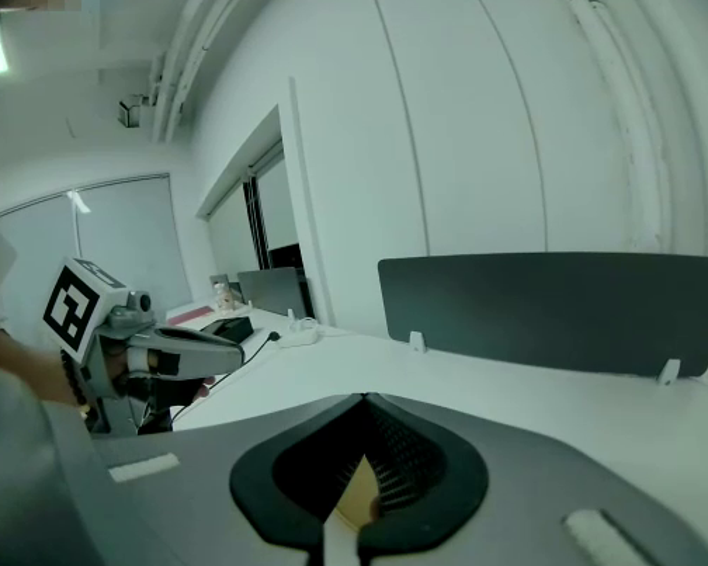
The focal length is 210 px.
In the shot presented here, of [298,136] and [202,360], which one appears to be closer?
[202,360]

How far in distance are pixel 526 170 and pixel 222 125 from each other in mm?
1967

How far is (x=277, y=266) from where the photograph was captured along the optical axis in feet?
4.89

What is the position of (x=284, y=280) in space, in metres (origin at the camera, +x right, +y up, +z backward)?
(-0.311, 0.014, -0.924)

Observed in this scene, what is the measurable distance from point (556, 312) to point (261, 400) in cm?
66.4

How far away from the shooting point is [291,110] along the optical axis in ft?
2.48

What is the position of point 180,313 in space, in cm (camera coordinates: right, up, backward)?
(-165.0, -28.1, -169.2)

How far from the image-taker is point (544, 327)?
0.32 metres

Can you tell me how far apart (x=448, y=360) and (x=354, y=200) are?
57.4cm

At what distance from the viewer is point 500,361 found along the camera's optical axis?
408 mm

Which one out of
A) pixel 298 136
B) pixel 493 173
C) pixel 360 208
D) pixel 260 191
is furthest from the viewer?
pixel 260 191

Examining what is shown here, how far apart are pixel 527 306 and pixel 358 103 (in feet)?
2.49

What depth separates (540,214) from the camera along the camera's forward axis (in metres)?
0.37

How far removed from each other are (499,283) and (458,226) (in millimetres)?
206

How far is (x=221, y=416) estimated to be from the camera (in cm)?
40.5

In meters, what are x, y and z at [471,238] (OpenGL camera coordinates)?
(0.299, 0.117, -0.493)

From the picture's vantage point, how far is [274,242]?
1.45m

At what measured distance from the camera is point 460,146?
1.459 ft

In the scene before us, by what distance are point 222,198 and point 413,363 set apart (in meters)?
2.26

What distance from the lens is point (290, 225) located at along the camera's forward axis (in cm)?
128.2

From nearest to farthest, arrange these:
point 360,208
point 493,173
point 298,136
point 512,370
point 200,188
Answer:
point 512,370
point 493,173
point 360,208
point 298,136
point 200,188

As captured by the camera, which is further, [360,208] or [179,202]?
[179,202]

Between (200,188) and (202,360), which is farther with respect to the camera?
(200,188)
